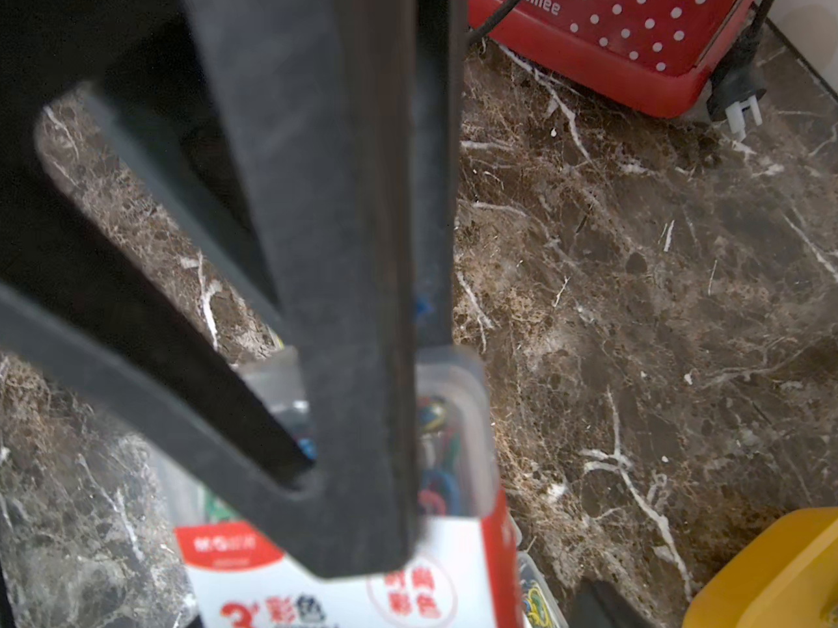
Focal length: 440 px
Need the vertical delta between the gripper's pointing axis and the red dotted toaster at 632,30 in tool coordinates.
Up by 5.6 in.
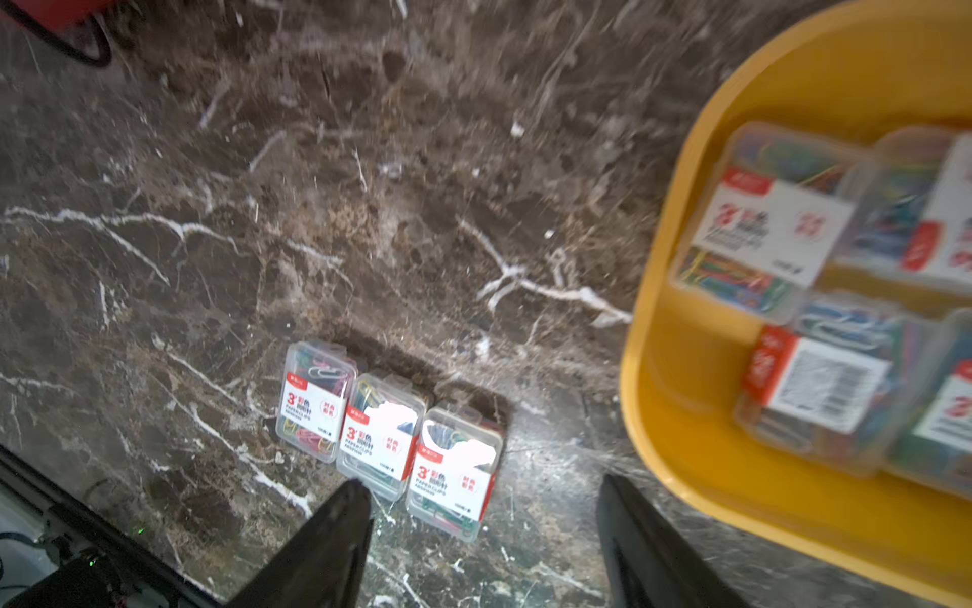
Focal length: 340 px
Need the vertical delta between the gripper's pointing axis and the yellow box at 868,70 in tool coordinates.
Up by 4.0 in.
